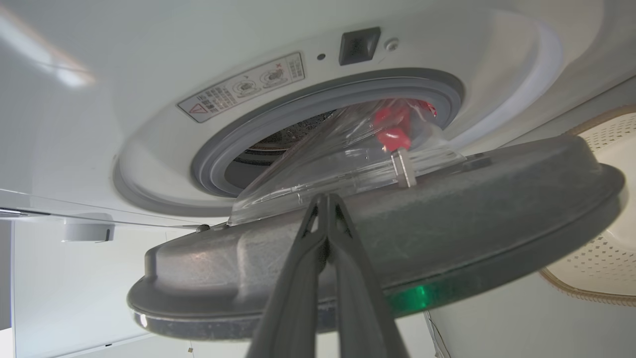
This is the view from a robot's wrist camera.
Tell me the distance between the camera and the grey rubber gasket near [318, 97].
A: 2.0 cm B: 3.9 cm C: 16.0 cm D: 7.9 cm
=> C
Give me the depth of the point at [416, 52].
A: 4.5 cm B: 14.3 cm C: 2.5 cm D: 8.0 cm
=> B
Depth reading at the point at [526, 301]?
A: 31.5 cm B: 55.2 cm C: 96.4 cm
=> B
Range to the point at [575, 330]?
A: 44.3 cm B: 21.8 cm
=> A
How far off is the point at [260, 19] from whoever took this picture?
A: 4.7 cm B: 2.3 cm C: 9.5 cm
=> C
